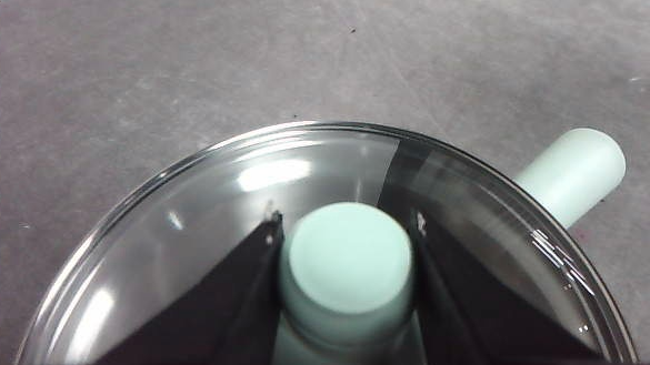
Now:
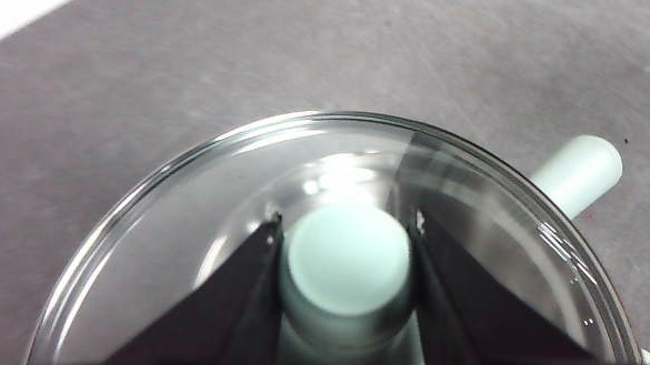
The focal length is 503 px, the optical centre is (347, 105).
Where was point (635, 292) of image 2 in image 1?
[638, 323]
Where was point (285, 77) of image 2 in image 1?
[236, 84]
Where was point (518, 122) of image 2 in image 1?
[497, 133]
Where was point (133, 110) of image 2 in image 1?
[55, 118]
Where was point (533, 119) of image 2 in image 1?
[513, 130]
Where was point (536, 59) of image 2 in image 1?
[513, 68]
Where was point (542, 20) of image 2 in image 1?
[519, 29]
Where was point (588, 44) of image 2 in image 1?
[568, 54]
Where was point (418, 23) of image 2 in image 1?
[386, 31]
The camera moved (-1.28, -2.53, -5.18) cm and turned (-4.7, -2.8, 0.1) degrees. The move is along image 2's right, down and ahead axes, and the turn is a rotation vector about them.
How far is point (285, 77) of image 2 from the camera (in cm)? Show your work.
Match in image 1: (236, 84)
Lens distortion: small
Corrected for the turn = (236, 84) rotated by (4.7, 2.8, -0.1) degrees = (261, 43)
Disparity in y = 43 − 77 = -34 px
Pixels from centre = 43 − 105 = -62 px
Depth = (focal length × move down − pixels from centre × move ahead) / disparity = (503 × (-2.53) − (-62) × (-5.18)) / (-34) = (-1272.59 − 321.16) / (-34) = -1593.75 / (-34) = 46.9 cm
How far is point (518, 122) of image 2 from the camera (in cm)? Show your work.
Match in image 1: (497, 133)
Lens distortion: small
Corrected for the turn = (497, 133) rotated by (4.7, 2.8, -0.1) degrees = (524, 92)
Disparity in y = 92 − 122 = -30 px
Pixels from centre = 92 − 105 = -13 px
Depth = (focal length × move down − pixels from centre × move ahead) / disparity = (503 × (-2.53) − (-13) × (-5.18)) / (-30) = (-1272.59 − 67.34) / (-30) = -1339.93 / (-30) = 44.7 cm
